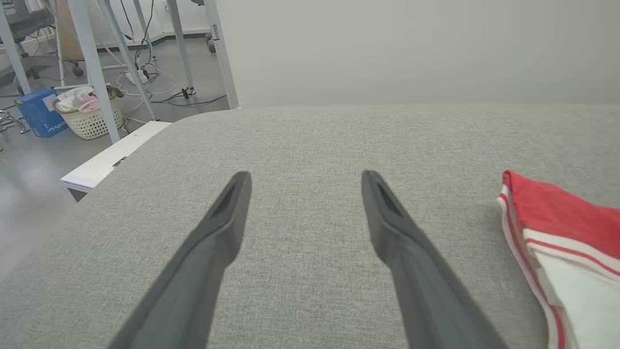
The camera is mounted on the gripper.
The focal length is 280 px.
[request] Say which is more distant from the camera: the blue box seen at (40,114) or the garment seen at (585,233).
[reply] The blue box sits farther back.
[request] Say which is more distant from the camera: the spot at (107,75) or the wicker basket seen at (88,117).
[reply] The spot at (107,75) sits farther back.
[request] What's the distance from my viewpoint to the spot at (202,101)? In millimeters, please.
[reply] 1520 mm or so.
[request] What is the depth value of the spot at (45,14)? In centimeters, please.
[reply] Its depth is about 182.9 cm.
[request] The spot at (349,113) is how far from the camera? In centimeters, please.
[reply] Approximately 42.1 cm.
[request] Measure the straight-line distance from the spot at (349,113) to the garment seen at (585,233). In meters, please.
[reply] 0.295 m
